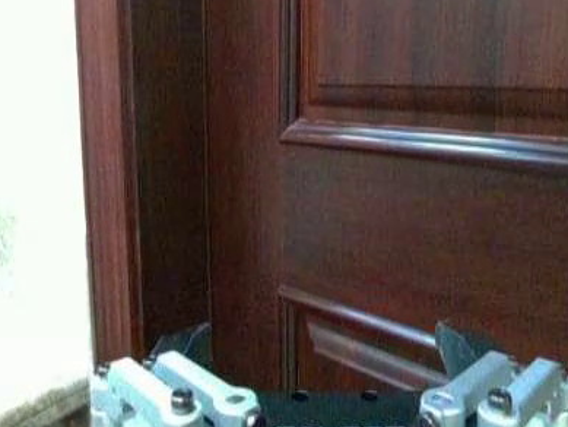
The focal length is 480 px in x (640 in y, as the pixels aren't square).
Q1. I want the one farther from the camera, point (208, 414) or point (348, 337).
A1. point (348, 337)

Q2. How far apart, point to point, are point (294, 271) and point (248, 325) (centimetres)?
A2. 9.1

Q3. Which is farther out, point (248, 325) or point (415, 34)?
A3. point (248, 325)

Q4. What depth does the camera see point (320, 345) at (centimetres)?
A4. 51.5

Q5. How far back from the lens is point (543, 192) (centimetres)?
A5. 36.2

